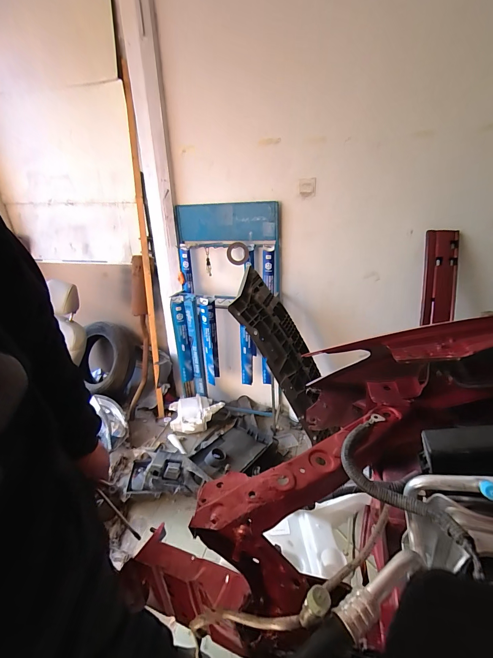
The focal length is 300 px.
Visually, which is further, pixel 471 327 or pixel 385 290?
pixel 385 290

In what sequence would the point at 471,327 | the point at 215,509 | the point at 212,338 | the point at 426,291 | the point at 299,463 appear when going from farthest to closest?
the point at 212,338 > the point at 426,291 > the point at 471,327 > the point at 299,463 > the point at 215,509

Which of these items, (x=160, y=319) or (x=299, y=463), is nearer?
(x=299, y=463)

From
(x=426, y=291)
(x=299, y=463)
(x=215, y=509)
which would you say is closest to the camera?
(x=215, y=509)

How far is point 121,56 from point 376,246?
5.174 feet

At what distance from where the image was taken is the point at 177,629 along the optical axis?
994 mm

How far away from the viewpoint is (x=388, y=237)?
1547mm

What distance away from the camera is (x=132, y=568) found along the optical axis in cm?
49.1

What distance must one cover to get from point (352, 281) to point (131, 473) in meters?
1.558

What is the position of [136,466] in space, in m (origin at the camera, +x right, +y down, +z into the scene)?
(-0.570, 0.714, 1.584)

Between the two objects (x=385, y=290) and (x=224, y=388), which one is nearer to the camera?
(x=385, y=290)

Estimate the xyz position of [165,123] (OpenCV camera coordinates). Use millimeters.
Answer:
(-382, -973, 1441)

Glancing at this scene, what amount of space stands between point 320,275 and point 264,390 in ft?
2.752

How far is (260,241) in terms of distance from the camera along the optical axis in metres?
1.631

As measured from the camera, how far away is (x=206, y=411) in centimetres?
183.4

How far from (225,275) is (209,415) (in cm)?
83.2

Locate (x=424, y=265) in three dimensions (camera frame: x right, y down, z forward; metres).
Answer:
(0.865, -0.306, 1.478)

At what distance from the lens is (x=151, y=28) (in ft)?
4.235

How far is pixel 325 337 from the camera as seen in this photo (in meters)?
1.748

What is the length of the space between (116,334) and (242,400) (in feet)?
3.423

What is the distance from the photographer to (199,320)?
1737 mm

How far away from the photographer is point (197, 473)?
4.789 ft

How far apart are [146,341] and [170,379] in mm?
352
